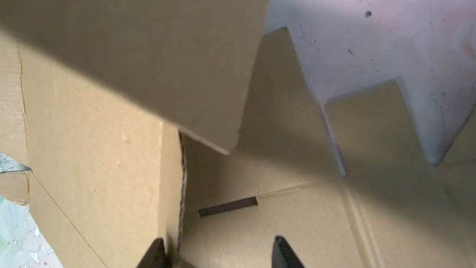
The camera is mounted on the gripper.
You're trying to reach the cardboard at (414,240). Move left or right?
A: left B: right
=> B
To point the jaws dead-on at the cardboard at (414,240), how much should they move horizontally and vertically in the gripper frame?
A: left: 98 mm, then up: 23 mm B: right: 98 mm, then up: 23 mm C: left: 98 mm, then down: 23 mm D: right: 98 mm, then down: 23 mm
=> D
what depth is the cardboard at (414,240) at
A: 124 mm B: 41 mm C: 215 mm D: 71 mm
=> A
